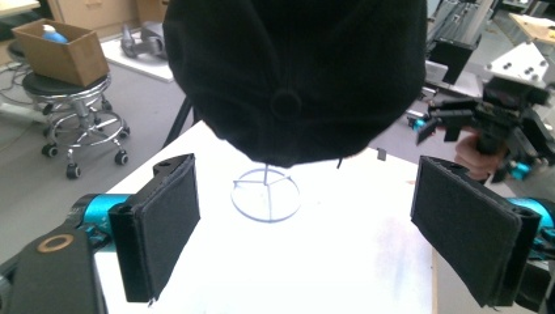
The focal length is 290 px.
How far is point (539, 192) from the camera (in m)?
0.380
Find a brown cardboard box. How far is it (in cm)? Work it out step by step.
Location: (72, 62)
Endpoints: (53, 77), (66, 25)
Size in pixels = √((66 - 53)² + (77 - 25)²) = 54 px
Real size ≈ 21.5 cm
Depth = focal length × real size / size in pixels = 290 × 21.5 / 54 = 115.5 cm
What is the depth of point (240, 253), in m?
0.451
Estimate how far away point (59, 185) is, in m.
1.280
